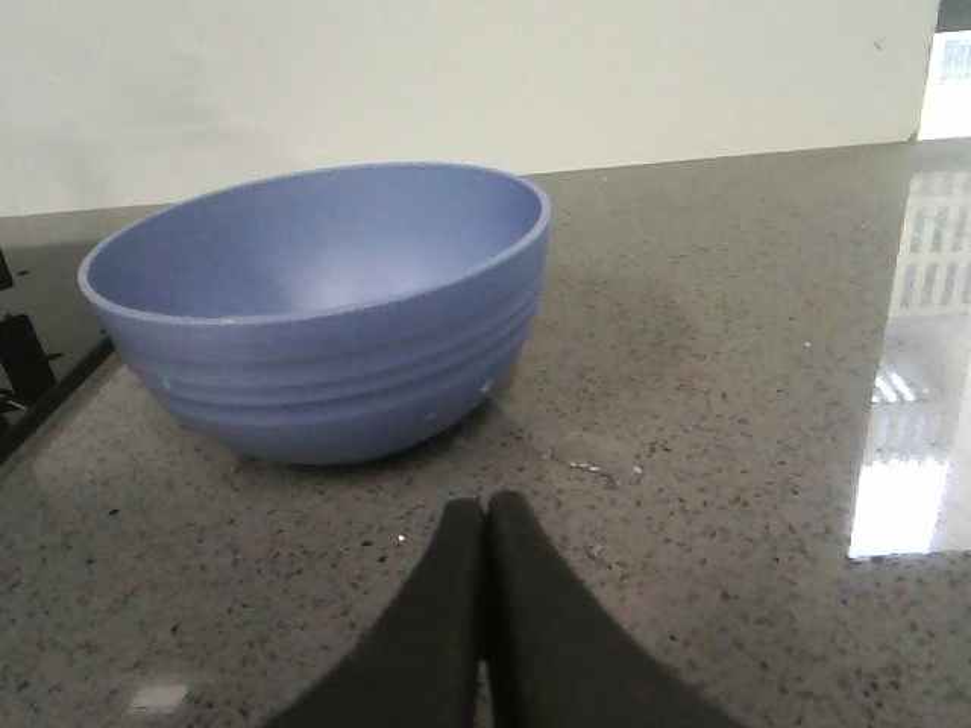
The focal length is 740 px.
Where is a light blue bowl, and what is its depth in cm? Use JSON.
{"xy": [328, 314], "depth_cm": 18.9}
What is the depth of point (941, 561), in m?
0.19
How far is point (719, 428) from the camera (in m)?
0.25
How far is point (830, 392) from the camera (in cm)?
26.4
